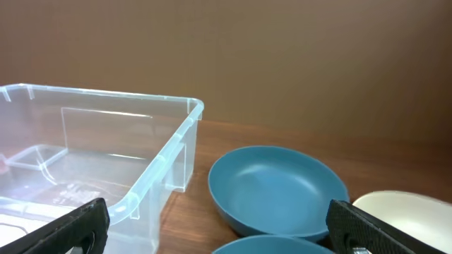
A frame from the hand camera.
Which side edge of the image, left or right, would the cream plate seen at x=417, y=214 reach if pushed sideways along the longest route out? Left
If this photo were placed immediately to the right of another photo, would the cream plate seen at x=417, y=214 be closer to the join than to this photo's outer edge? No
